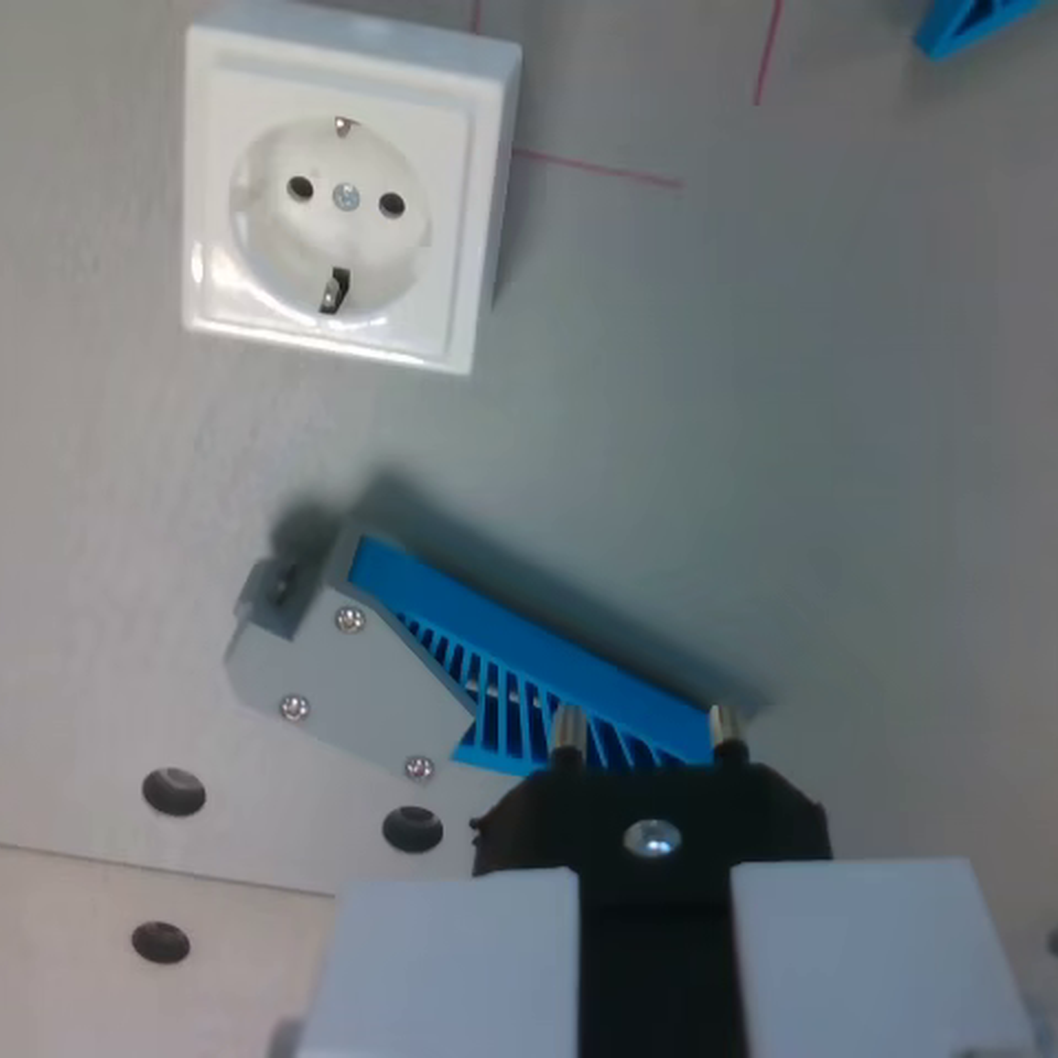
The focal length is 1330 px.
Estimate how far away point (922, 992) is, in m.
0.097
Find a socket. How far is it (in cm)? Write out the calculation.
Position in the image: (349, 133)
Endpoints: (186, 162), (500, 206)
Apparent size = √((500 - 186)² + (206 - 162)²) = 317 px
Physical size ≈ 6.1 cm
Depth = focal length · physical size / apparent size = 1330 · 6.1 / 317 = 25.6 cm
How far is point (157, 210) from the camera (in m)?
0.314
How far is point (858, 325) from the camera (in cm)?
33.0
